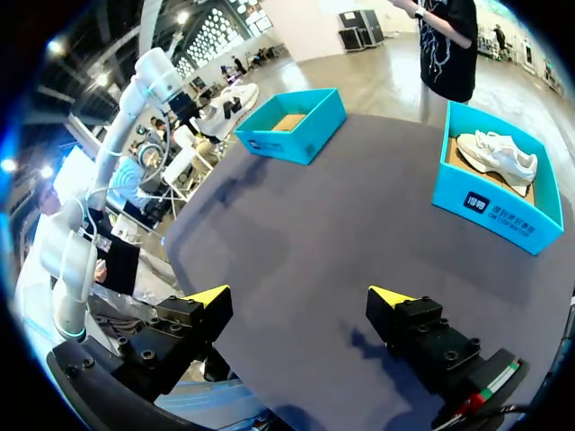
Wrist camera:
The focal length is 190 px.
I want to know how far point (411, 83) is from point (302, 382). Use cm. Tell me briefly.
I get 338.6 cm.
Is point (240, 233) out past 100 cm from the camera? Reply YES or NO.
NO
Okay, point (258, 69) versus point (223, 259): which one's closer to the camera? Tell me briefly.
Point (223, 259) is nearer.
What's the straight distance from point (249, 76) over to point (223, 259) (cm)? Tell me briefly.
Estimated: 794.5 cm.
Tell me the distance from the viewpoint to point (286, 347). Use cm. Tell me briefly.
Depth: 36.5 cm.
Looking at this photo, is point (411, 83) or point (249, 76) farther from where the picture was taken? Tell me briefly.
I think point (249, 76).
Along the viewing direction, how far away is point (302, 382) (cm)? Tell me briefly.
Approximately 30.7 cm.
